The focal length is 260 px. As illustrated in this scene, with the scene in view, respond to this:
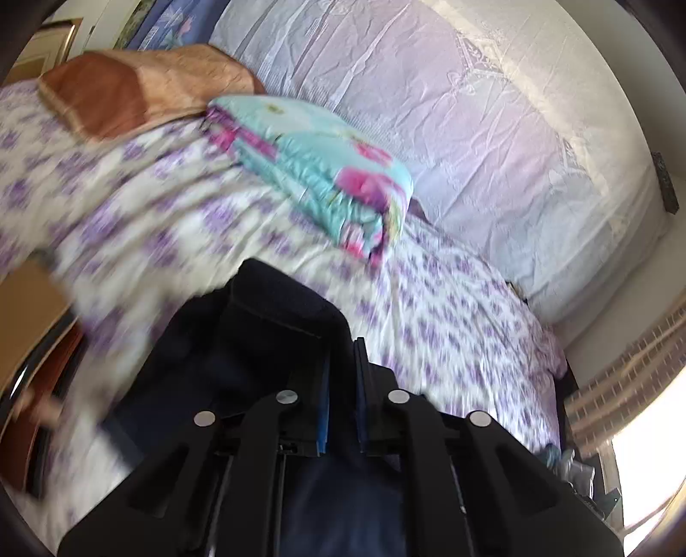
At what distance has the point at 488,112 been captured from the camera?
1.859 ft

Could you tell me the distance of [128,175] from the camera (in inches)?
8.59

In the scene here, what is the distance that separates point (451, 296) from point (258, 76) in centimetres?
89.0

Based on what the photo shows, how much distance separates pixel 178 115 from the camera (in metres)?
0.334

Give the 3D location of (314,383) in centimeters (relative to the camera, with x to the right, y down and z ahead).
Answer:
(-0.8, 3.4, 8.1)

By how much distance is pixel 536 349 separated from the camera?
794 mm

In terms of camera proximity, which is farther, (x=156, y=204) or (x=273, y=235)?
(x=273, y=235)

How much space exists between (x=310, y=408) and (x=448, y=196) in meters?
0.820

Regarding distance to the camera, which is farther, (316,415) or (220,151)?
(220,151)

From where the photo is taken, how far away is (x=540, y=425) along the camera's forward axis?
564 millimetres

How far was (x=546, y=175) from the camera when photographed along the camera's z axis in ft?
1.974

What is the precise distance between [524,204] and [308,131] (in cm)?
68.7

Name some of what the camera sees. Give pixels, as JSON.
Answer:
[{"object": "brown cushion", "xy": [129, 90]}, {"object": "navy pants", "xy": [257, 343]}]

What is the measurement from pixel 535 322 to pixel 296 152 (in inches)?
39.17

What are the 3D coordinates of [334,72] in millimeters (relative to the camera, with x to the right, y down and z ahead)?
(-17, -606, 587)

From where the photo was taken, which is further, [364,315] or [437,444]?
[364,315]

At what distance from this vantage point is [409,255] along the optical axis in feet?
2.190

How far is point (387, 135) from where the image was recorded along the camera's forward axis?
0.683m
